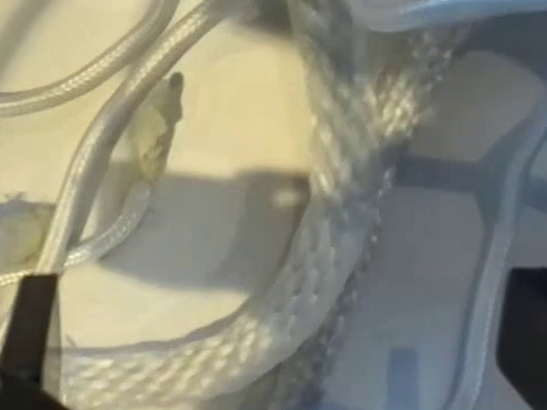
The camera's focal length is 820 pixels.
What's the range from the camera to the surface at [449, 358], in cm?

About 25.0 centimeters from the camera.

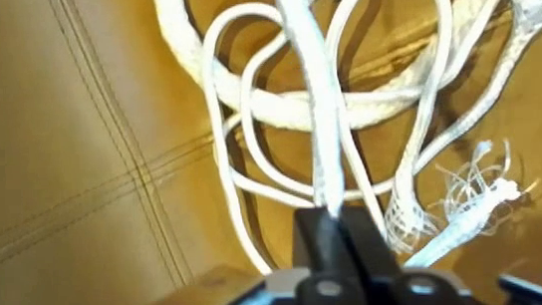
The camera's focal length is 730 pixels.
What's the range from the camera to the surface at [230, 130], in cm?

About 44.8 centimeters from the camera.

